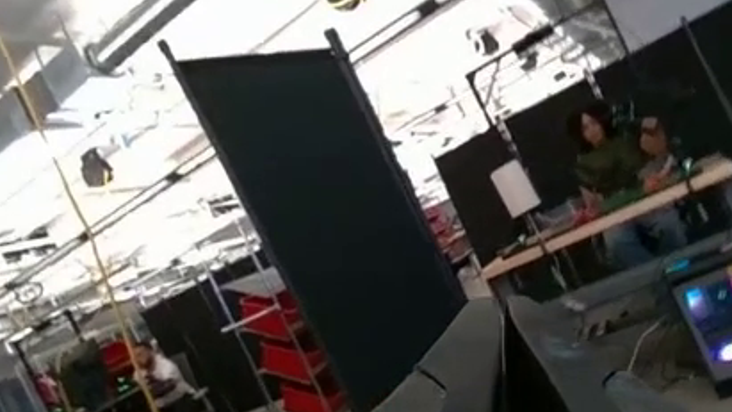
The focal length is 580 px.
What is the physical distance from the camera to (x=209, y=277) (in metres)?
4.54

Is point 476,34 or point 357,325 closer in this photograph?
point 357,325

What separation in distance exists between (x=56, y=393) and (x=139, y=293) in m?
0.90

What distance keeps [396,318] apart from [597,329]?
2.01m

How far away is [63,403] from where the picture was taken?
4.34 metres

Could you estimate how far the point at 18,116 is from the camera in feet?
12.00

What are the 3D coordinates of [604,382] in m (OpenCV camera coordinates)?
(0.029, 0.021, 0.066)

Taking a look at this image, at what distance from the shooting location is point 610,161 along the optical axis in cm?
310.4

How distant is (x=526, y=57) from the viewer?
4.12 meters

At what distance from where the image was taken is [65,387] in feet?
14.10

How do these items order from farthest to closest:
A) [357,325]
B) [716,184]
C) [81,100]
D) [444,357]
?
[81,100]
[716,184]
[357,325]
[444,357]

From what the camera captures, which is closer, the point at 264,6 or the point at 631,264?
the point at 631,264

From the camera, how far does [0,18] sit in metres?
3.06

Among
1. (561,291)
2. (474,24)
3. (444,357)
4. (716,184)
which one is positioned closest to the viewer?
(444,357)

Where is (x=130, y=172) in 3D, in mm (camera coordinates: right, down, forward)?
(-1770, -253, 4685)

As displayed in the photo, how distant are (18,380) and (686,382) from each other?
15.617ft

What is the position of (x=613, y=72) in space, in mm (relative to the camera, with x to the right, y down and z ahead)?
(1793, -969, 4008)

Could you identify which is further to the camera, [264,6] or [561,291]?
[264,6]

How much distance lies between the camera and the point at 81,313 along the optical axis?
4.83 meters

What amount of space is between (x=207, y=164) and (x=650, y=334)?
3.40 m

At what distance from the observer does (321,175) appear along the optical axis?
151.4cm

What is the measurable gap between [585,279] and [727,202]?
78.2cm

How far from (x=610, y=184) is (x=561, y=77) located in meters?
1.31
